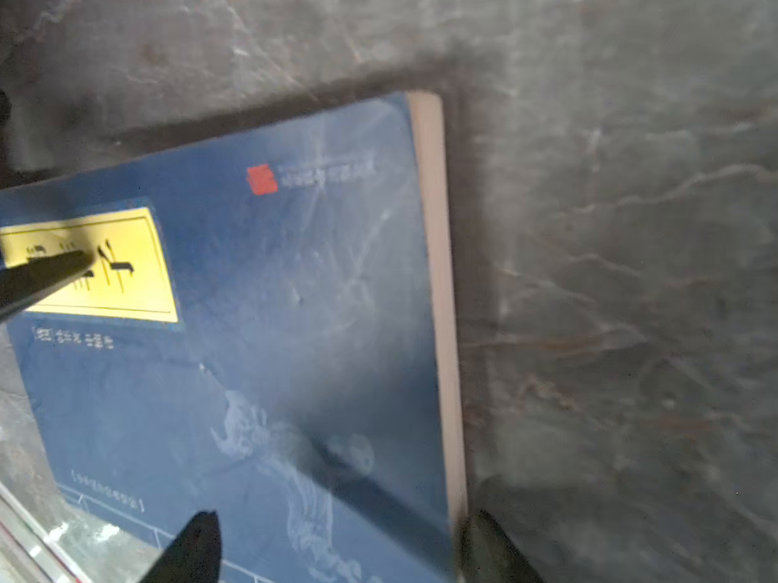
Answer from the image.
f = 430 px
Input: Cutting the print down the middle and keeping only the right piece, would you still have most of the top yellow label seen at column 124, row 287?
A) yes
B) no
Output: B
Input: Would moving the gripper left in the camera's view bring it closer to the top yellow label seen at column 124, row 287?
A) yes
B) no
Output: A
